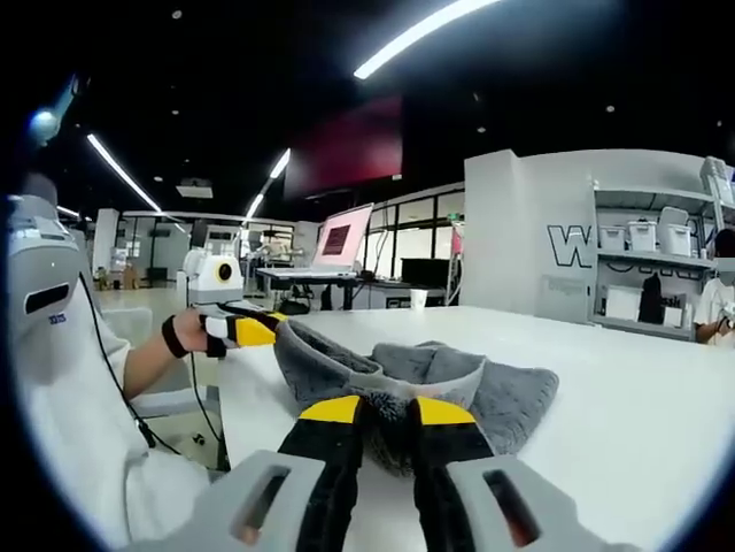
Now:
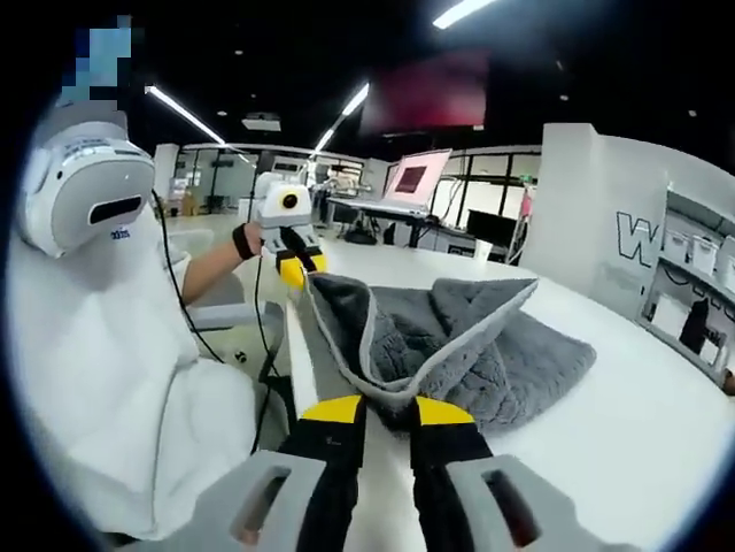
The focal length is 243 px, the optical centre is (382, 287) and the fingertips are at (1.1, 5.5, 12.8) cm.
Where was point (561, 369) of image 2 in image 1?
[523, 408]
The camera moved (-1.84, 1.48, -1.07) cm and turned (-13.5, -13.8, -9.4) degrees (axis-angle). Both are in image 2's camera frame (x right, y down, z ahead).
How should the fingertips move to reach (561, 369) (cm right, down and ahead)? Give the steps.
In image 1: (523, 408)
Lens distortion: too large to triangulate
Depth ~ 19.5 cm
Right of the camera ~ 18.9 cm
Down from the camera ~ 8.7 cm
From the fingertips = (right, down, depth) - fingertips = (18.9, 8.7, 19.5) - (1.1, 5.5, 12.8) = (17.8, 3.2, 6.7) cm
Between the fingers? no
